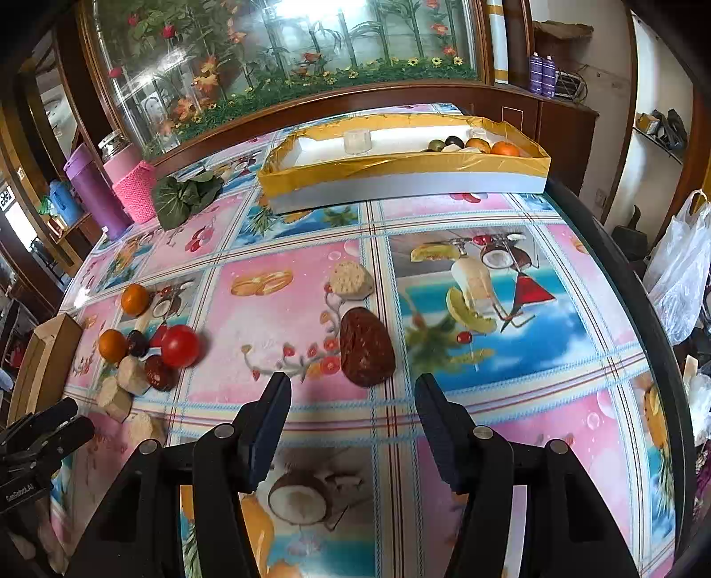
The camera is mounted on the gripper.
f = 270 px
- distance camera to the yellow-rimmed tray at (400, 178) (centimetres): 22.0
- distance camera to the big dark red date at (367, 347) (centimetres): 13.0
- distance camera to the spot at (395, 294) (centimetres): 17.5
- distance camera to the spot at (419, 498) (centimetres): 10.1
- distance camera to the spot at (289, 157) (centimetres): 31.5
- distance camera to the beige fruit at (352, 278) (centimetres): 16.2
